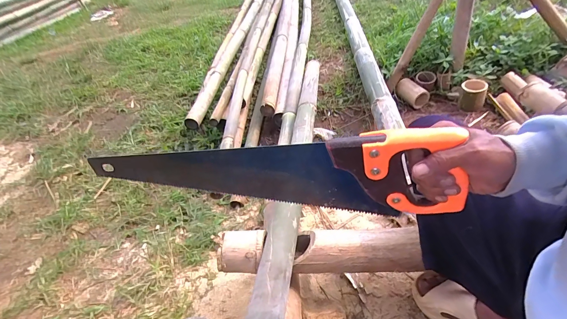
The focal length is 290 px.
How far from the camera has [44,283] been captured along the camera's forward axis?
0.802 meters

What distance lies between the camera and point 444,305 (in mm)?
568

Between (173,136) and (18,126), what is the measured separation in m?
0.924

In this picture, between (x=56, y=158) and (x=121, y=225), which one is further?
(x=56, y=158)

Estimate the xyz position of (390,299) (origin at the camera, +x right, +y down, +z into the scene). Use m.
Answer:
(0.236, 0.310, 0.644)

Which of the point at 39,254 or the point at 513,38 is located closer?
the point at 39,254

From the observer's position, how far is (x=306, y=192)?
393 mm

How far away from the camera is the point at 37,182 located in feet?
4.010

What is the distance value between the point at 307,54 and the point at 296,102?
42.8 centimetres

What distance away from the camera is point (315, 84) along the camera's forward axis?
1195 mm

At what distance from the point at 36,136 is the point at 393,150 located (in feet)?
5.940

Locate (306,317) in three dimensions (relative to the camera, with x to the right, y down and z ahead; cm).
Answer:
(5.1, 34.7, 63.7)

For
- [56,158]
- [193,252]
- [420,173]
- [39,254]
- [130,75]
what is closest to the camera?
[420,173]

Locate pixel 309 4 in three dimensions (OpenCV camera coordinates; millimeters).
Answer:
(164, -998, 1872)

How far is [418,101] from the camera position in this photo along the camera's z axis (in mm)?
1133

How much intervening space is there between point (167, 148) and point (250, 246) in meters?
0.811

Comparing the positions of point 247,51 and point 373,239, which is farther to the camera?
point 247,51

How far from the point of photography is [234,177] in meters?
0.396

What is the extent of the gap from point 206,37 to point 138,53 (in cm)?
53.4

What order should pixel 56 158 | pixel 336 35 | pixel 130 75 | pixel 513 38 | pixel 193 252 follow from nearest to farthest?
1. pixel 193 252
2. pixel 513 38
3. pixel 56 158
4. pixel 336 35
5. pixel 130 75

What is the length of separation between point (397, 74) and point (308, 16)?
892 mm

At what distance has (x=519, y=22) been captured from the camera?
1.124 meters

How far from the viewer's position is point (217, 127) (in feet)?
3.833
